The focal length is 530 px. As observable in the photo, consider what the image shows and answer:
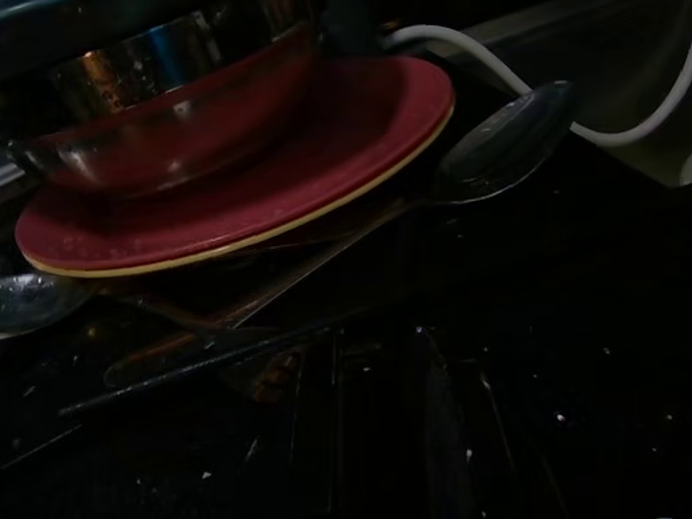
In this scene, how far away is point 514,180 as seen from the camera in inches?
7.84

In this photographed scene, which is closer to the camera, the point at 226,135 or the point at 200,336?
the point at 200,336

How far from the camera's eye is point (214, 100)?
0.213 metres

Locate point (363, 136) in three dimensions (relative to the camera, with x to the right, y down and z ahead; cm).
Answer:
(0.8, -5.6, 24.3)

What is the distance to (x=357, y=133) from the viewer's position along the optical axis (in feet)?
0.813

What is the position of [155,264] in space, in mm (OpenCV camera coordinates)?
(-69, 2, 189)

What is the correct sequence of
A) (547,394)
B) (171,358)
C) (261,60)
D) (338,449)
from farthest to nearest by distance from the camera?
1. (261,60)
2. (171,358)
3. (547,394)
4. (338,449)

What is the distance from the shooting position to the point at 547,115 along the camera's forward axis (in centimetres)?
20.1

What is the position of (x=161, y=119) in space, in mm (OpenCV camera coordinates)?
(-72, -55, 207)

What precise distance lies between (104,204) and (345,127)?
0.406 ft

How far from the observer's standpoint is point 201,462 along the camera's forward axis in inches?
5.50

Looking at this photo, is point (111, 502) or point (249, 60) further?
point (249, 60)

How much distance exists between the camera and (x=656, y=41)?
48.8 cm

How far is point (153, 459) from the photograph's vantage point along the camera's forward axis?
144 mm

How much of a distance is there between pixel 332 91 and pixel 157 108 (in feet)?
0.403

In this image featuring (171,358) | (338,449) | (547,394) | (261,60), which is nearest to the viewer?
(338,449)

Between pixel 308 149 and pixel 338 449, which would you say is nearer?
pixel 338 449

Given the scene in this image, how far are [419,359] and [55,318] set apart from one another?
17.7cm

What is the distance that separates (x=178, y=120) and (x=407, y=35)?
258 millimetres

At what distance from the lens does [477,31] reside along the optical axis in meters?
0.460

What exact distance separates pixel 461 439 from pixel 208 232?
6.13 inches

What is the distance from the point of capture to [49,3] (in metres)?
0.154

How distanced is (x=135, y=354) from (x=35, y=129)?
0.318 ft
